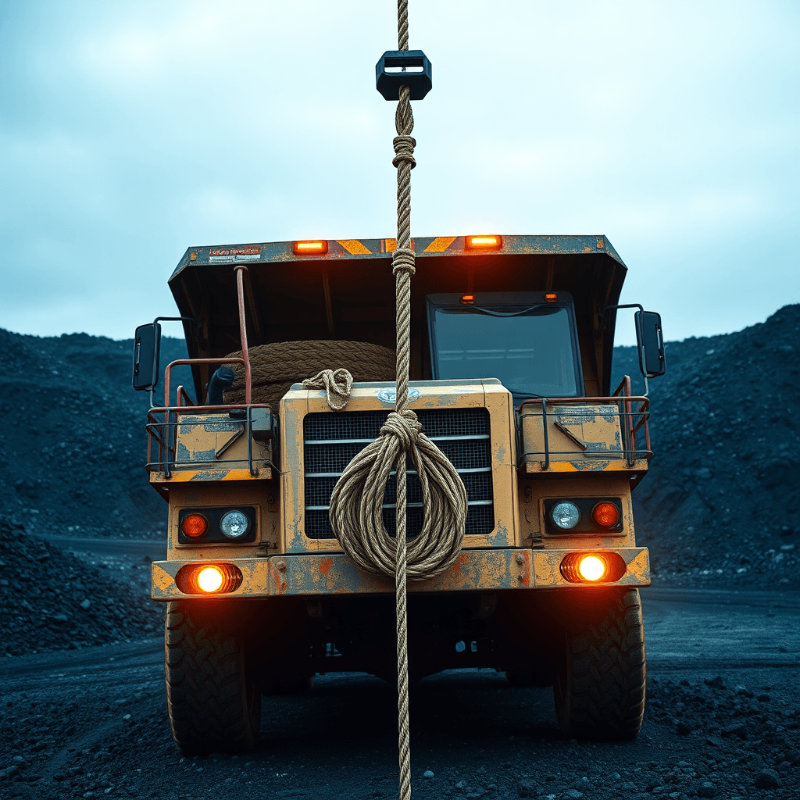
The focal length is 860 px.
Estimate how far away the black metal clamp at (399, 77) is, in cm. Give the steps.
Endpoints: (375, 74), (431, 74)
Physical size: about 23.4 cm
Size in the image = 431 - 375 = 56 px
Distance = focal length * physical size / size in the image = 860 * 23.4 / 56 = 359.4 cm
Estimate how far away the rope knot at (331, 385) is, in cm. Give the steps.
Endpoints: (301, 382), (353, 382)
Physical size: about 27.5 cm
Size in the image = 353 - 301 = 52 px
Distance = focal length * physical size / size in the image = 860 * 27.5 / 52 = 454.8 cm
